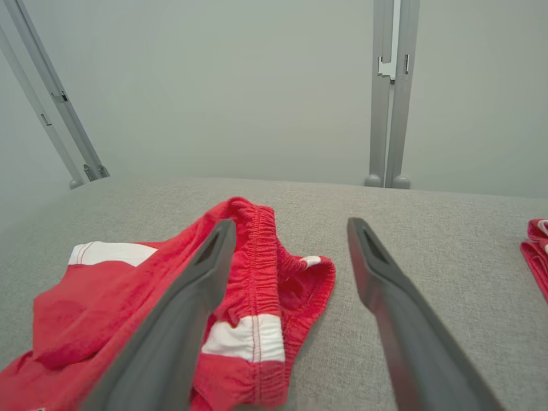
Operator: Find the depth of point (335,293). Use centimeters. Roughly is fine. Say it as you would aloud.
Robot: twenty-five centimetres
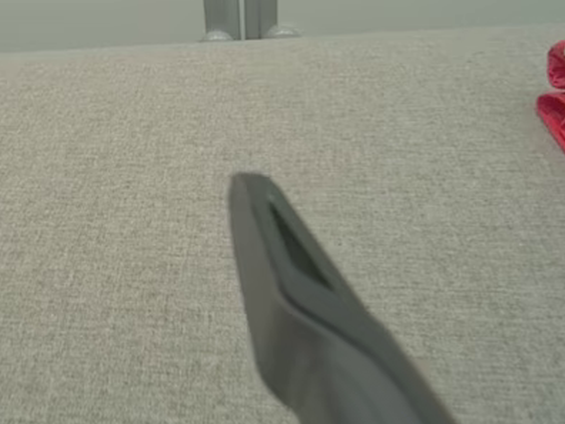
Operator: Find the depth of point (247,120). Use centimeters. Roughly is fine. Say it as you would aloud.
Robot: thirty-five centimetres
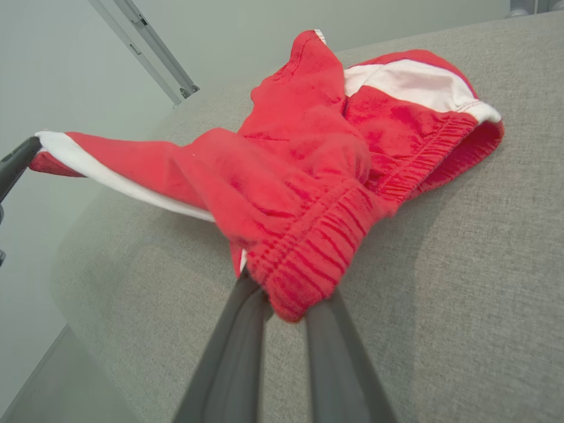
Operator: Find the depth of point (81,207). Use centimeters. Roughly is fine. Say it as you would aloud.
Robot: eighty-two centimetres
